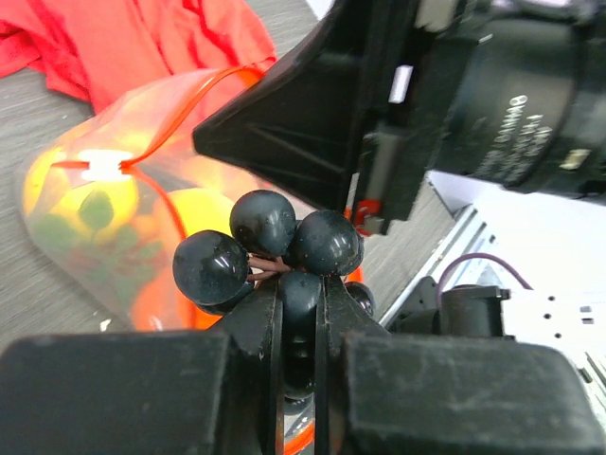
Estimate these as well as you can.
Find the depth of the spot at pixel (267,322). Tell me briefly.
Roughly 9 cm.

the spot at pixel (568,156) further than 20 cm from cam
nope

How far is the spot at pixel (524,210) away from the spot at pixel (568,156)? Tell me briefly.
They're about 60 cm apart.

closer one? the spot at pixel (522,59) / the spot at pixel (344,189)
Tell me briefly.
The spot at pixel (522,59) is the nearer one.

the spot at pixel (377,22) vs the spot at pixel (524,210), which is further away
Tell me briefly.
The spot at pixel (524,210) lies farther out.

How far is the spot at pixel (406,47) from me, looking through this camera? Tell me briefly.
I'd say 10 cm.

